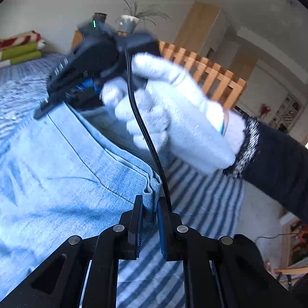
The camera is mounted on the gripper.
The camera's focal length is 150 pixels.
Point (203, 182) vs the striped bedcover near (197, 206): is the first one nearer the camera?
=> No
For my depth test, please say which of the wooden rail near (209, 71) and point (166, 48) is the farther object.
=> The farther one is point (166, 48).
What's the distance from my viewpoint to point (137, 274) (inches)?
=> 5.2 inches.
Tell me the distance between the wooden rail near (209, 71) and the striped bedcover near (197, 206). Use inches.
=> I get 17.7 inches.
Can you see whether point (231, 195) or point (172, 275) is farther from the camera?
=> Point (231, 195) is further away.
Measure how far point (203, 182) and point (137, 274) are from each other. Use inches.
=> It's about 9.4 inches.
Which one is farther, camera-wise: point (54, 56) or point (200, 70)?
=> Point (54, 56) is further away.
